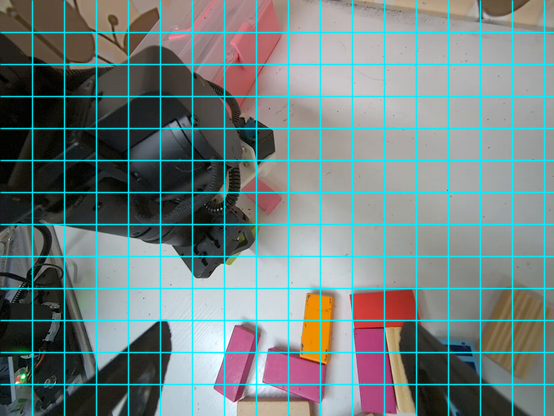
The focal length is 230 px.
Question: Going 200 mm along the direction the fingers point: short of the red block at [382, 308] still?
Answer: No.

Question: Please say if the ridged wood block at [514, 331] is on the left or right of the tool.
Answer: Right.

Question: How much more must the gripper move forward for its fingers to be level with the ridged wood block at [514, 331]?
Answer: About 69 mm.

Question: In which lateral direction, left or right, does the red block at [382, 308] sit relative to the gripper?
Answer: Right.

